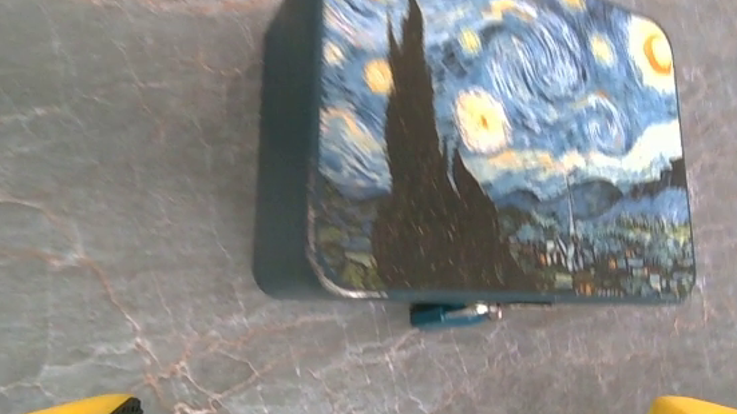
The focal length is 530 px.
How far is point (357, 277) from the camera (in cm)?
14.9
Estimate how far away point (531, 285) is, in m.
0.179
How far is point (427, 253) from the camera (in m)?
0.161
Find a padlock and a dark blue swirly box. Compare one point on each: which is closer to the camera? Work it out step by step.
Padlock: pixel (444, 313), depth ≈ 21.8 cm
Dark blue swirly box: pixel (487, 134), depth ≈ 18.0 cm
Depths: 18.0 < 21.8
Closer: dark blue swirly box
